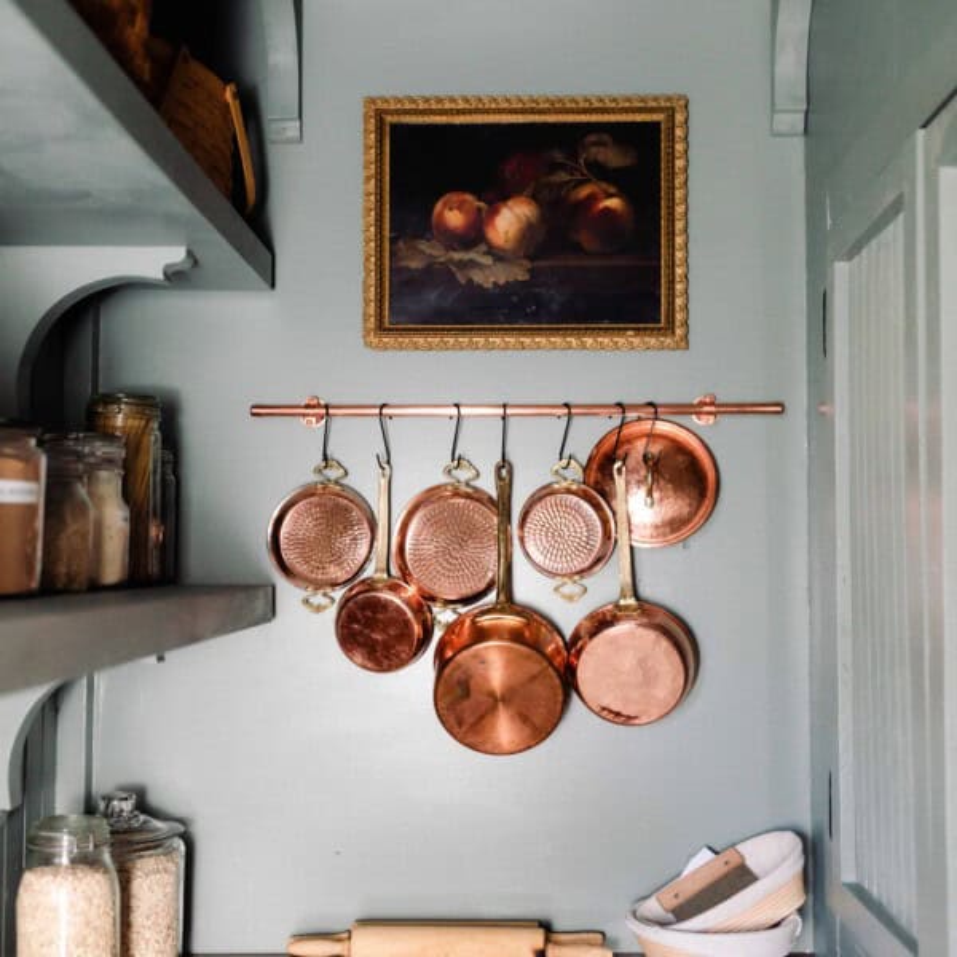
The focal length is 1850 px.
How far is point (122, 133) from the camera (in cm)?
183.3
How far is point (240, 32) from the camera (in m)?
2.525
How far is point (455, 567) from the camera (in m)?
2.457
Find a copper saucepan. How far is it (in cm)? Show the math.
Location: (501, 662)
Edge pixels: (498, 752), (504, 461)
Apparent size = √((504 - 498)² + (752 - 461)²) = 291 px
True size ≈ 37.4 cm
Distance = focal length · true size / apparent size = 1850 · 37.4 / 291 = 237.8 cm
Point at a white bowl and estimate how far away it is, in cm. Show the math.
Location: (715, 941)
Edge pixels: (638, 940), (795, 940)
Apparent size = 795 - 638 = 157 px
True size ≈ 19.2 cm
Distance = focal length · true size / apparent size = 1850 · 19.2 / 157 = 226.2 cm
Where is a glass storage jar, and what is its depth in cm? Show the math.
Location: (136, 472)
Edge pixels: (123, 393), (152, 581)
Apparent size = √((152 - 123)² + (581 - 393)²) = 190 px
True size ≈ 23.3 cm
Distance = focal length · true size / apparent size = 1850 · 23.3 / 190 = 226.9 cm
